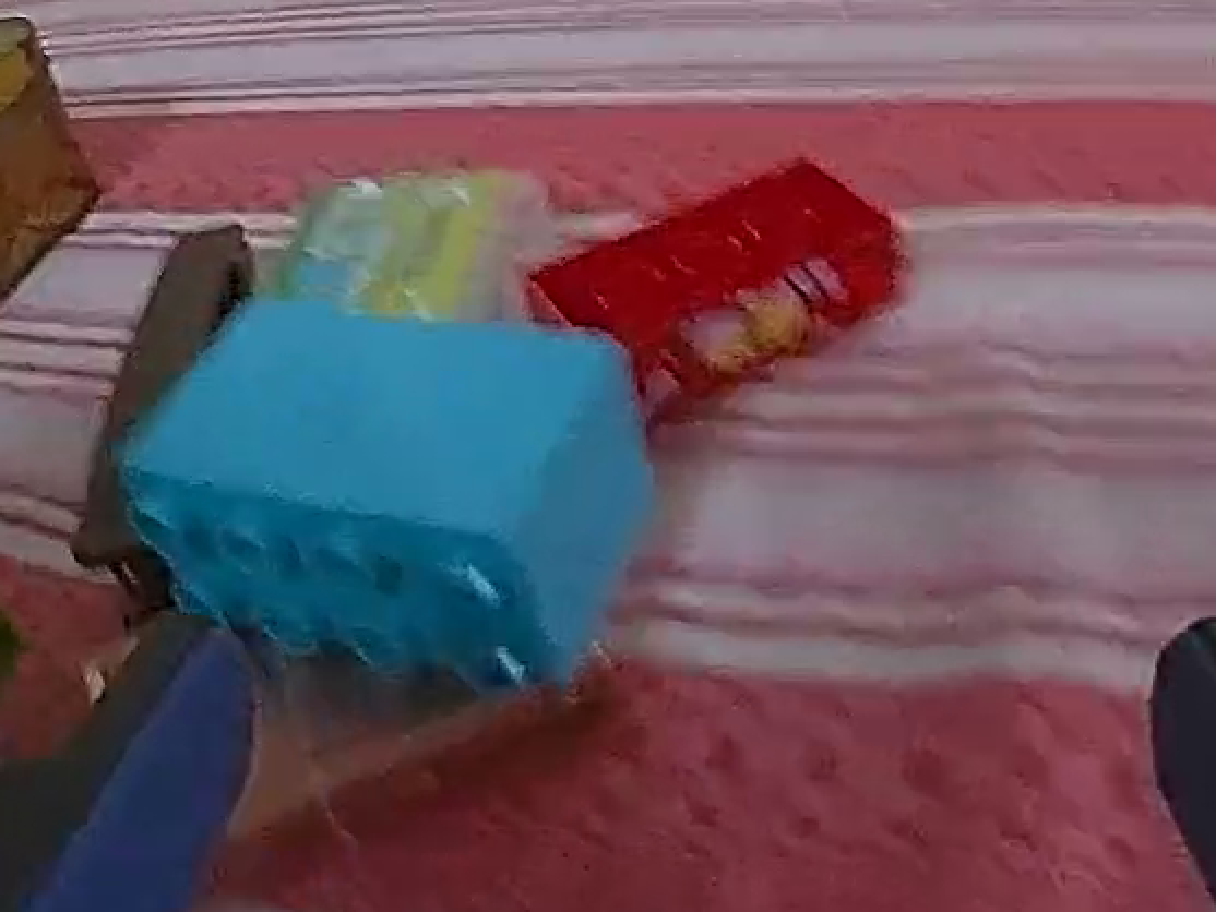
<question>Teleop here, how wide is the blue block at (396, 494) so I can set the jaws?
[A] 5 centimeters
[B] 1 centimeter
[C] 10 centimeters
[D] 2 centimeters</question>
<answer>A</answer>
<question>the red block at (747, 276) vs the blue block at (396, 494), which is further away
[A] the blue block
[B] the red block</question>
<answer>B</answer>
